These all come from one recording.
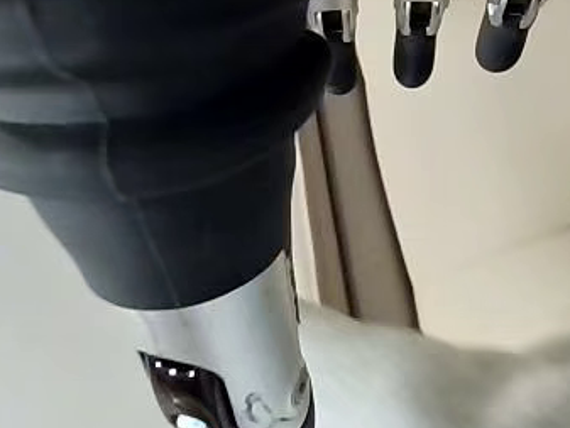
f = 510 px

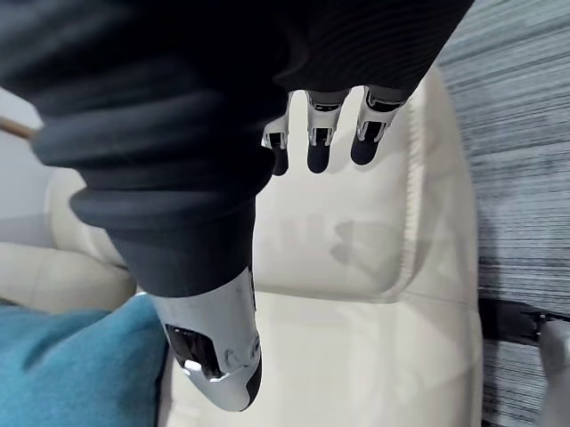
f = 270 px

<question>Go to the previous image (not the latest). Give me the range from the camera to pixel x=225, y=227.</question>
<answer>6.4 centimetres</answer>
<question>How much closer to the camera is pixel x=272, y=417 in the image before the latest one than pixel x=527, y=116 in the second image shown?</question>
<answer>44.4 centimetres</answer>
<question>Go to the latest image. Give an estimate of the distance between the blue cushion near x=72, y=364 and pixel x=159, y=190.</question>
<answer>38.5 centimetres</answer>
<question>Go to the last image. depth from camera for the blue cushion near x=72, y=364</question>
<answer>31.5 centimetres</answer>
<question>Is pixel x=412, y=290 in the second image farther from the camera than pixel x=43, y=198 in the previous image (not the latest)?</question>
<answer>yes</answer>
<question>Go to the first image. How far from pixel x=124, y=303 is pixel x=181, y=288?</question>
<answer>0.9 centimetres</answer>
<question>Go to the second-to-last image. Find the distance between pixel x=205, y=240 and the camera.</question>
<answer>6.4 centimetres</answer>
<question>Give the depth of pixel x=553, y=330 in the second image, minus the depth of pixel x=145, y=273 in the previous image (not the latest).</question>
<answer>34.7 centimetres</answer>
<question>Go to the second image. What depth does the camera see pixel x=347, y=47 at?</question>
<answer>6.3 centimetres</answer>
